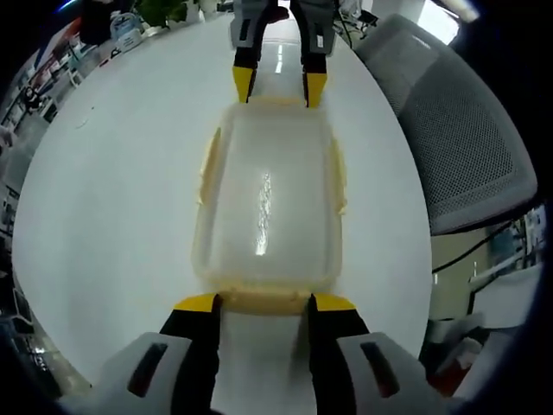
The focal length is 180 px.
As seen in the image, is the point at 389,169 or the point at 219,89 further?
the point at 219,89

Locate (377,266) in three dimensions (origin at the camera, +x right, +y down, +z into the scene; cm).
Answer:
(8.9, 4.9, 13.4)

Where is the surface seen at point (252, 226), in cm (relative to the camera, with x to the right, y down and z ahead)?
(-1.6, 1.3, 14.2)

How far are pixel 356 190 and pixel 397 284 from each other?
9.6cm

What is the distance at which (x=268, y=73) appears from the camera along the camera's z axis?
0.710ft

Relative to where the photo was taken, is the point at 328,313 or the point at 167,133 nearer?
the point at 328,313

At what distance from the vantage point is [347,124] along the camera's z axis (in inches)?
7.20

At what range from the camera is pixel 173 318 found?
0.071 meters

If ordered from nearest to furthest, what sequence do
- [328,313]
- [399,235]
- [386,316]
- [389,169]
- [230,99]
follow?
[328,313], [386,316], [399,235], [389,169], [230,99]

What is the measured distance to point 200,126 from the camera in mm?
179

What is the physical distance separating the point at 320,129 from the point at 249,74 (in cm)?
9.4

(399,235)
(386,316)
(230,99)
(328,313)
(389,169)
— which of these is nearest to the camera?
(328,313)

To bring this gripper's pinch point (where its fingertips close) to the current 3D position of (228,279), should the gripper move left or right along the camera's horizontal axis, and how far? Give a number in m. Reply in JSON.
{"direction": "left", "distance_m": 0.030}

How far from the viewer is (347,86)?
0.213 m

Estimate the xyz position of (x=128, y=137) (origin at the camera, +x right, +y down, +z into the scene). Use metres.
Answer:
(-0.200, -0.099, 0.180)

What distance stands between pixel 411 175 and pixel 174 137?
276 millimetres

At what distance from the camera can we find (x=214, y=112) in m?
0.186

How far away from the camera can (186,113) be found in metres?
0.187

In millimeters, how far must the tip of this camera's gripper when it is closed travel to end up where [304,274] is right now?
27

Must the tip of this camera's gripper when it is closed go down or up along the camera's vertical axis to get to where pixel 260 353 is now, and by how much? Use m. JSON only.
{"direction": "down", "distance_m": 0.061}

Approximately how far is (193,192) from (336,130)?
0.158 meters

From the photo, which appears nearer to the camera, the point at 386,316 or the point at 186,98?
the point at 386,316

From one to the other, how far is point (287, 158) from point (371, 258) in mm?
115

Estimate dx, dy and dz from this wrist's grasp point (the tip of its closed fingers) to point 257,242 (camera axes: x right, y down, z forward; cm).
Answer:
(-1.0, -2.6, 1.3)

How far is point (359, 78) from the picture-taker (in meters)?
0.227

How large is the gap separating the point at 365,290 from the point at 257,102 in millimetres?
224

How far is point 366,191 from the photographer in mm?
155
